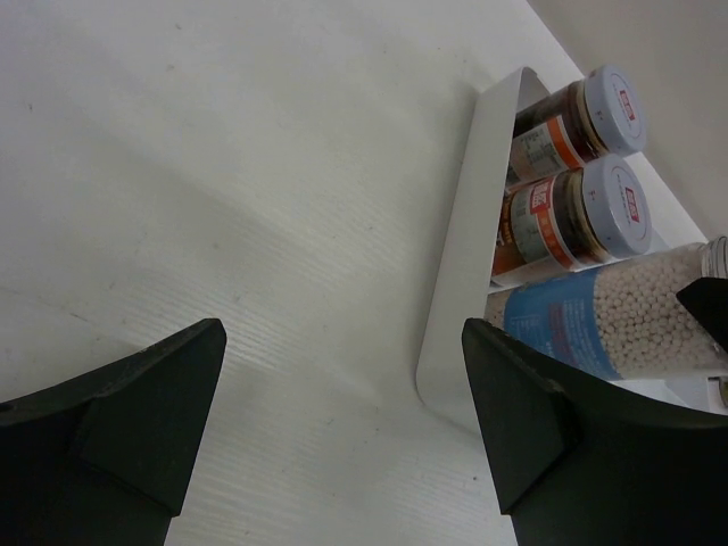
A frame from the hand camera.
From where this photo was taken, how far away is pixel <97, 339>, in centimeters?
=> 16.2 cm.
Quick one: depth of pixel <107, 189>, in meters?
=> 0.176 m.
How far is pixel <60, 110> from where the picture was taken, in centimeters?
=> 17.2 cm.
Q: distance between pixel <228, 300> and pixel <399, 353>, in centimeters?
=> 10.2 cm.
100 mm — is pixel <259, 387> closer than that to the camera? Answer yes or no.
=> No.
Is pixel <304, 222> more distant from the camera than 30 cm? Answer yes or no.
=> No.
